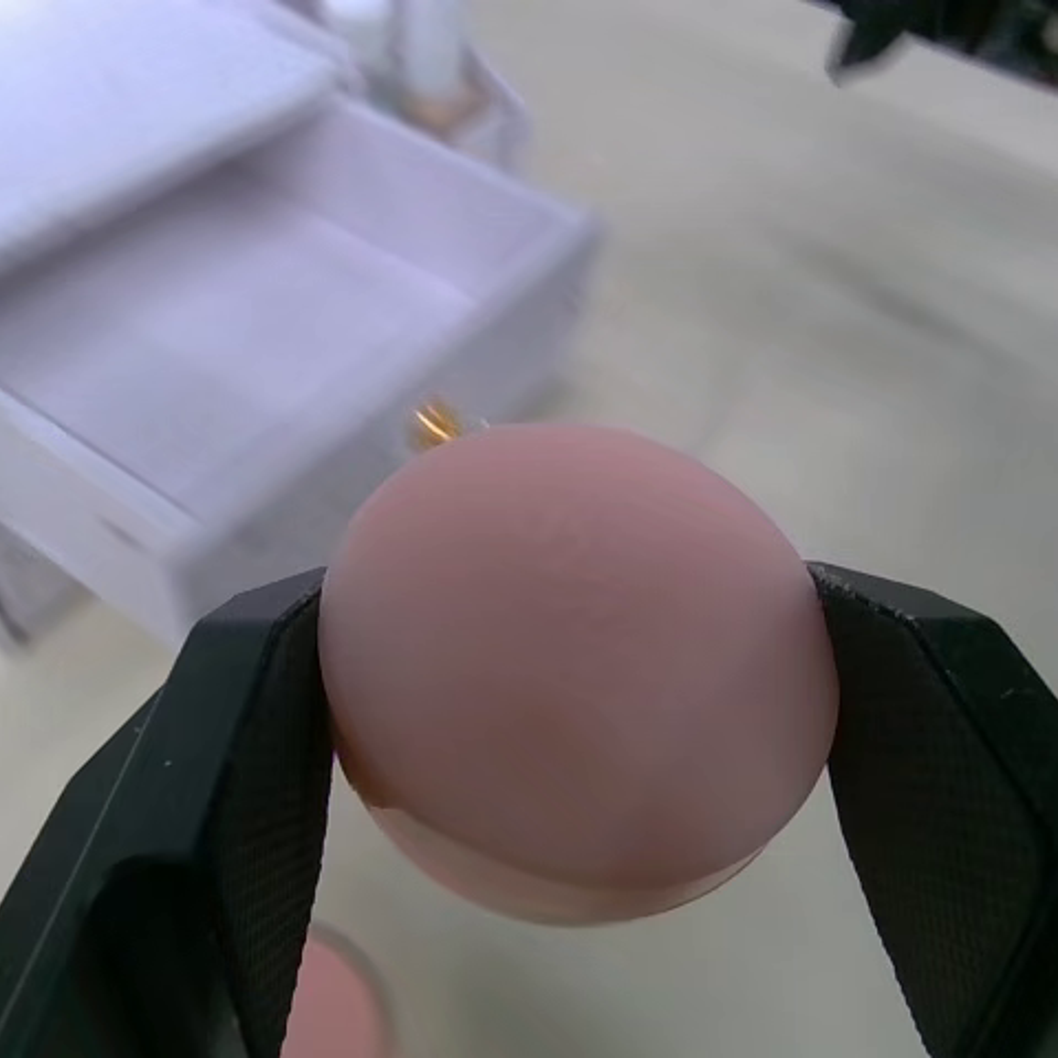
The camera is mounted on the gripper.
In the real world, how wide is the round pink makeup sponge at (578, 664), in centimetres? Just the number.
5.1
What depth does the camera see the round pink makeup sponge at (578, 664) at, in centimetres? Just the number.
8.3
